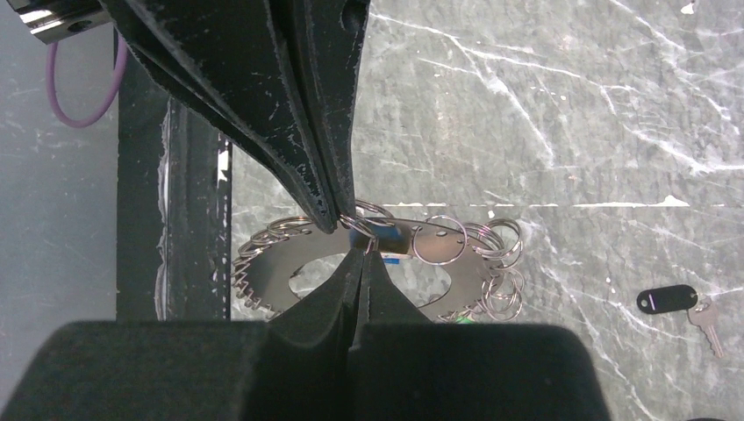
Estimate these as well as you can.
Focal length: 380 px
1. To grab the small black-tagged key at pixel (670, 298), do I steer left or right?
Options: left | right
right
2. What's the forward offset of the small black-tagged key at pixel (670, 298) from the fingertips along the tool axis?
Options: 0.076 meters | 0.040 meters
0.076 meters
